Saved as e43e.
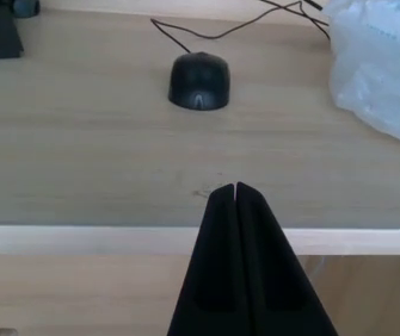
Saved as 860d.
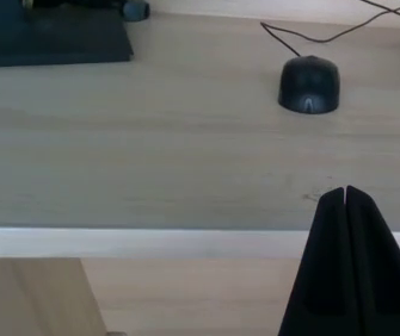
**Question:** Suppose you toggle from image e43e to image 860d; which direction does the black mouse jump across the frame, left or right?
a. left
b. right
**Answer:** b. right

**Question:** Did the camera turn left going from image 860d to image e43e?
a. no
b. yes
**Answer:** a. no

